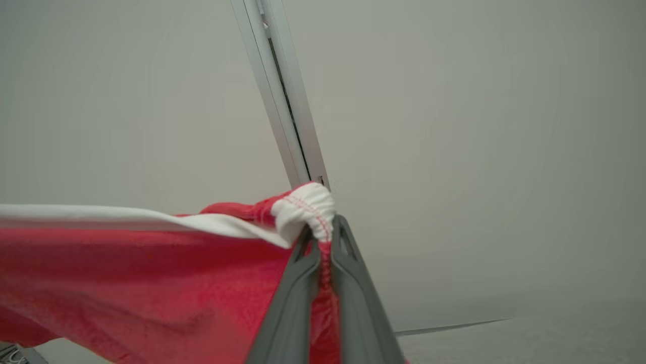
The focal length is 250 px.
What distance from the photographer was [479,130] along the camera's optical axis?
0.337 meters

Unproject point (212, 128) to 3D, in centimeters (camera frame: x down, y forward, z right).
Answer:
(-7.9, 37.7, -16.6)

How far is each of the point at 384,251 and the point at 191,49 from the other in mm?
425

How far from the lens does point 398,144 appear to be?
0.353m

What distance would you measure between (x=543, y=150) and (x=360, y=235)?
28.8 centimetres

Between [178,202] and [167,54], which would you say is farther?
[178,202]

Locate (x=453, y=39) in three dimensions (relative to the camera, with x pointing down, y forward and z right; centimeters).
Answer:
(-18.0, 31.3, 16.8)

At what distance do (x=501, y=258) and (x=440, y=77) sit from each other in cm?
31.0

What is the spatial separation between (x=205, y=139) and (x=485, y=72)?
0.407 metres

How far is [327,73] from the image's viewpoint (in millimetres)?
337

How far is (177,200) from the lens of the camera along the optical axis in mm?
425

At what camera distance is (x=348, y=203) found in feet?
1.286

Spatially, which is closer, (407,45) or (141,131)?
(407,45)

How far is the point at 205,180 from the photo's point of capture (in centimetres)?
40.7

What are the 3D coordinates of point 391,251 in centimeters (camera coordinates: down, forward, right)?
(11.9, 41.8, 11.7)

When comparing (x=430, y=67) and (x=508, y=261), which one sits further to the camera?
(x=508, y=261)

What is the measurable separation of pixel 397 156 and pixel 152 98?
37.5 centimetres

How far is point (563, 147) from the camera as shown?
338 millimetres

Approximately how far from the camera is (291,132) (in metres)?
0.376

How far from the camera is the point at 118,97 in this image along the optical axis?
0.374 meters

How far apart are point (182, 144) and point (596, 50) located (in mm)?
599
